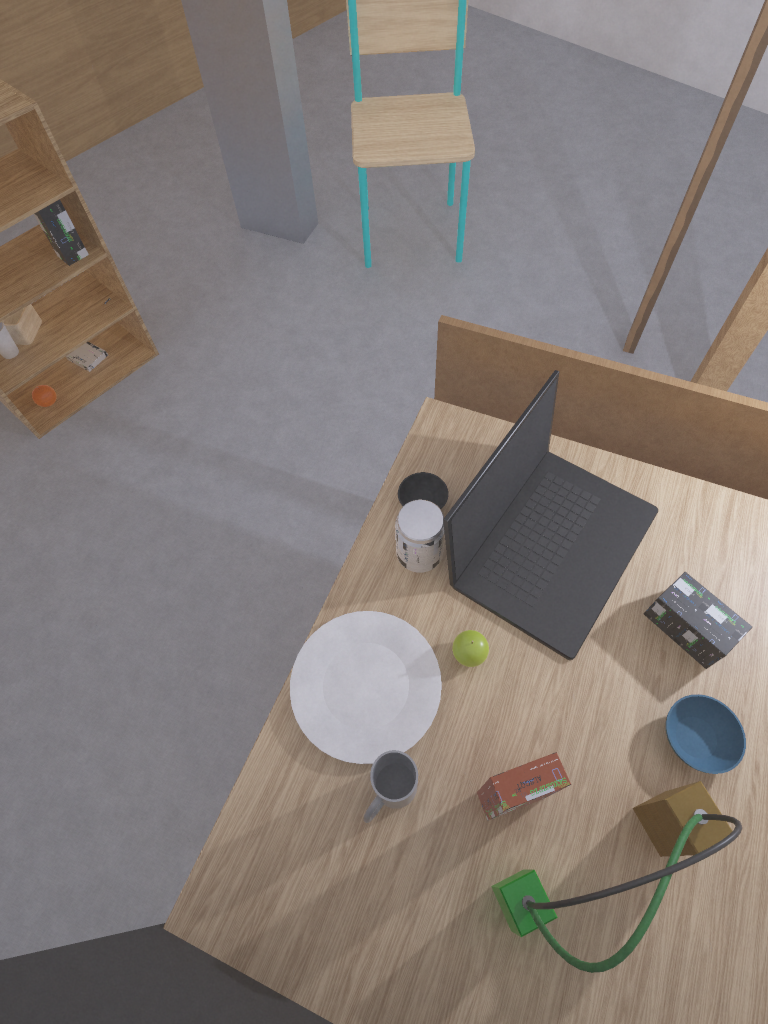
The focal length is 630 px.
Q1. From the camera, how far is the point at column 364, row 650? Answer in a sentence.
A1. The point at column 364, row 650 appears at a camera distance of 41.9in.

Q2. Say whether the bowl at column 423, row 489 sits closer to the lens than the point at column 423, row 646 does. Return a boolean.
A2. false

Q3. Relative to the camera, is the point at column 520, row 583 nearer than the mug at column 392, row 782? Return a boolean.
A3. false

Q4. How much depth separates the box at column 697, row 620 from the point at column 354, row 223? Answer in a sentence.
A4. From the viewpoint, the point at column 354, row 223 is farther than the box at column 697, row 620 by approximately 69.8in.

Q5. camera to the point at column 511, row 497 distance pls
Answer in a sentence.
A5. The point at column 511, row 497 has a depth from the camera of 45.8in.

Q6. Assess if the point at column 580, row 470 is at a larger distance from the camera than the point at column 719, row 715. Return a boolean.
A6. true

Q7. Please estimate how far the point at column 423, row 646 lies from the bowl at column 423, row 489. Answer in a sentence.
A7. Taking depth into account, the point at column 423, row 646 and the bowl at column 423, row 489 are 12.5in apart.

